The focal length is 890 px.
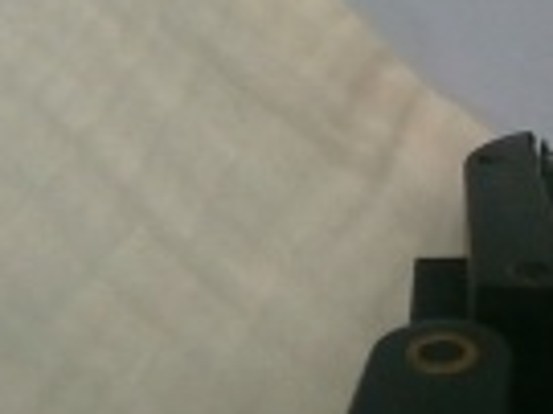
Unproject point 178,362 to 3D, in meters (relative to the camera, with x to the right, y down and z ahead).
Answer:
(-0.010, 0.016, 0.100)

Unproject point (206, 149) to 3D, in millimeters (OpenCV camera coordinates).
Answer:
(-9, -8, 134)

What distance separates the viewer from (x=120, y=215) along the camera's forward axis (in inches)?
5.26

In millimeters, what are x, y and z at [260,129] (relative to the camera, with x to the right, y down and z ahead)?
(-2, -11, 133)

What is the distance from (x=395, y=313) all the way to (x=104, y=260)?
5.0cm

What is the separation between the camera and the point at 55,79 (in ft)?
0.477

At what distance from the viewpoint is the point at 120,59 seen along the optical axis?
144 millimetres

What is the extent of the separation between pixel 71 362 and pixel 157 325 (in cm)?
1.6

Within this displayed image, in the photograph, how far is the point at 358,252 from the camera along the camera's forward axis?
10.2cm

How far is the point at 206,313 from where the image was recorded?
10.1 centimetres

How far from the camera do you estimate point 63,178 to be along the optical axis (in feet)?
0.453

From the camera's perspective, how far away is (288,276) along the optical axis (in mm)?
102

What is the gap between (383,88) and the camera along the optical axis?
12.3cm

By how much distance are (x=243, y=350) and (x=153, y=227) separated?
0.034 meters

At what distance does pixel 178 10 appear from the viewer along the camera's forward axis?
0.475 ft

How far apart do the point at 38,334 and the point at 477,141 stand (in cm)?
6.5
